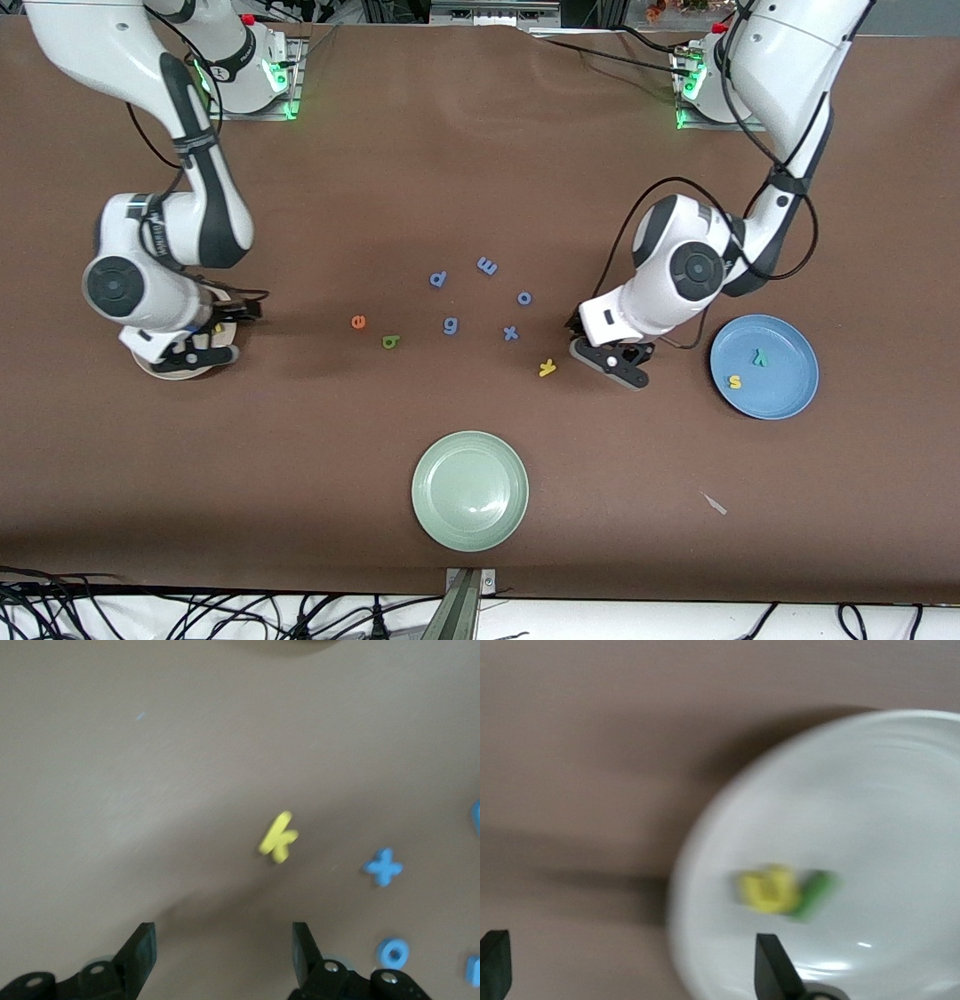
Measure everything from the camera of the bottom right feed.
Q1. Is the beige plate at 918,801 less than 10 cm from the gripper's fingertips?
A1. Nope

